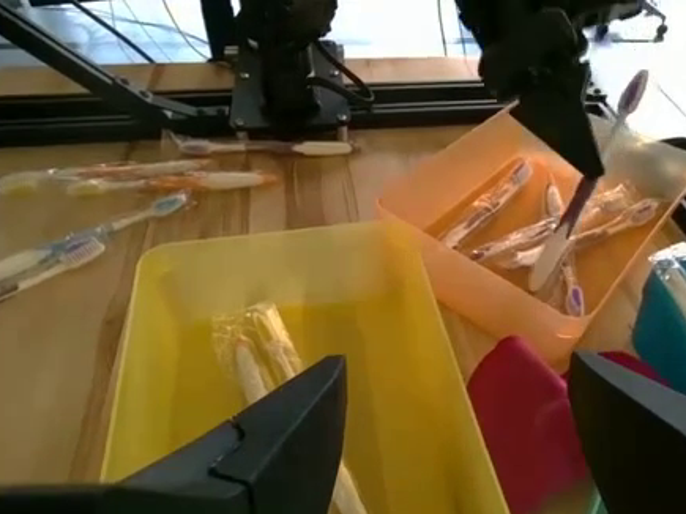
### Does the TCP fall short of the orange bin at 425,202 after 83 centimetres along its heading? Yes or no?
No.

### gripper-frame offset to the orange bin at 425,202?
0.6 centimetres to the left, 3.3 centimetres down and 33.8 centimetres forward.

